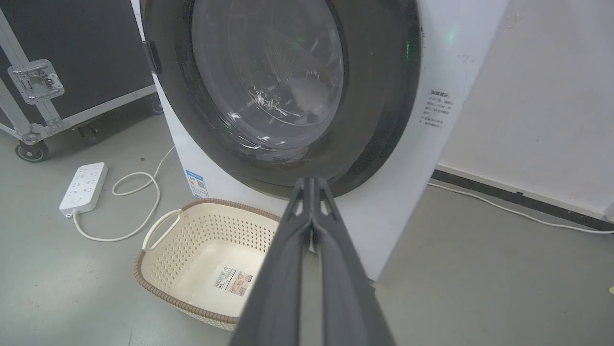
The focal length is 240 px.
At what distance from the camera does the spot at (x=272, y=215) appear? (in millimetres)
Depth: 553mm.

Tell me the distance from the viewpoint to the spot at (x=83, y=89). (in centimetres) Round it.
I'd say 87cm.

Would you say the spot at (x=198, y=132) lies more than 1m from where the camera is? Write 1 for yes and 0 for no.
0

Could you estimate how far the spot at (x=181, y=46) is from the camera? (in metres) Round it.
It's about 0.42m away.

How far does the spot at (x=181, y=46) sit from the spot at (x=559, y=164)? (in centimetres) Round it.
108cm or so.

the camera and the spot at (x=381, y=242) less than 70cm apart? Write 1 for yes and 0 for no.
1

